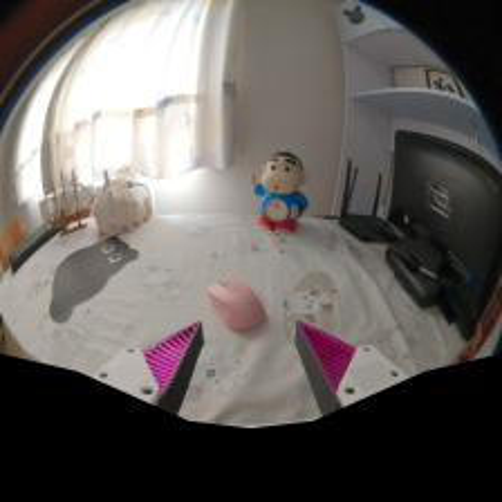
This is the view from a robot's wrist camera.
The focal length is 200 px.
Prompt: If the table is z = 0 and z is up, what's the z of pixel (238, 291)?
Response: 1.5 inches

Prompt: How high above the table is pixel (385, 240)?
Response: 0.6 inches

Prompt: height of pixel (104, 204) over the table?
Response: 4.1 inches

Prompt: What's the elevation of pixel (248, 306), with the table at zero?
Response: 1.1 inches

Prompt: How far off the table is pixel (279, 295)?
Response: 0.0 inches

